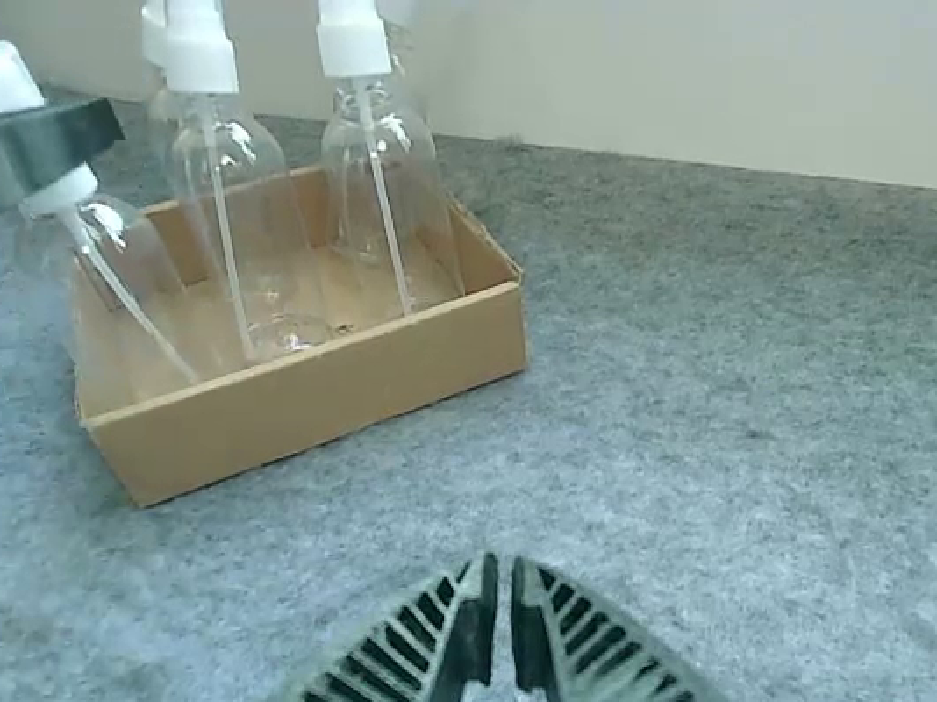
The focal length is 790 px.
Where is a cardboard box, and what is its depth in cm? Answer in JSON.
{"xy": [193, 437], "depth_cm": 26.5}
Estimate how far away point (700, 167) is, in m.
0.437
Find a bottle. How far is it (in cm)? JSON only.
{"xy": [228, 176], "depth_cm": 28.3}
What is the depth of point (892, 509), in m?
0.252
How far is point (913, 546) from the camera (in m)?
0.241
